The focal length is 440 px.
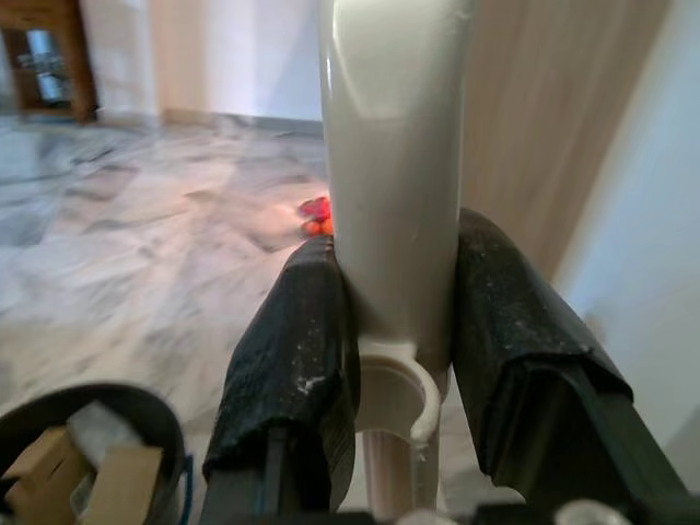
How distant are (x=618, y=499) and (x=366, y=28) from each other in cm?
8.4

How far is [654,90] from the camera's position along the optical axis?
86.6 cm

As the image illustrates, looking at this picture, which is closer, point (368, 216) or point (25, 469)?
point (368, 216)

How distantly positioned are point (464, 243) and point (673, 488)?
0.169 feet

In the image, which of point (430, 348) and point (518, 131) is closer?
point (430, 348)

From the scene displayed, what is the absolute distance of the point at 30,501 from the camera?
0.568m

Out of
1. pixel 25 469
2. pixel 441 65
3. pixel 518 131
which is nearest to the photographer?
pixel 441 65

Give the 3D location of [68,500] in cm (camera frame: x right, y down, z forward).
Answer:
(-40.1, 34.6, 62.9)

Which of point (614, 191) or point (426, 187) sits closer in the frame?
point (426, 187)

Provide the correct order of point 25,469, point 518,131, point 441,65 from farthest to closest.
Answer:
point 518,131 → point 25,469 → point 441,65

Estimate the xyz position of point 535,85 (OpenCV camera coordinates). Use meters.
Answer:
(0.362, -0.335, 0.877)

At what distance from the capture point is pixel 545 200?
3.302ft

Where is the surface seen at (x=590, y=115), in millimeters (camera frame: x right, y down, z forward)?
(486, -286, 907)

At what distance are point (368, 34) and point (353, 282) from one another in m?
0.037

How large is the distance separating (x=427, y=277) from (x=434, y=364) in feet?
0.054

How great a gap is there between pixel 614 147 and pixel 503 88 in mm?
279

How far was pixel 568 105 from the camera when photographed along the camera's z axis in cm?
89.6

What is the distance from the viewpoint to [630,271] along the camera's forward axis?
0.875 meters

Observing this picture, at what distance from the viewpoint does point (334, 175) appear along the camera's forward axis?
0.234ft

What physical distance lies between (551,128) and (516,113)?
8.4cm

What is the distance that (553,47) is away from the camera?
848 mm

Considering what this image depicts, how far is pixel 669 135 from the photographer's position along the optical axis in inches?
32.50

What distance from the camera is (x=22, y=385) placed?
1.036 meters
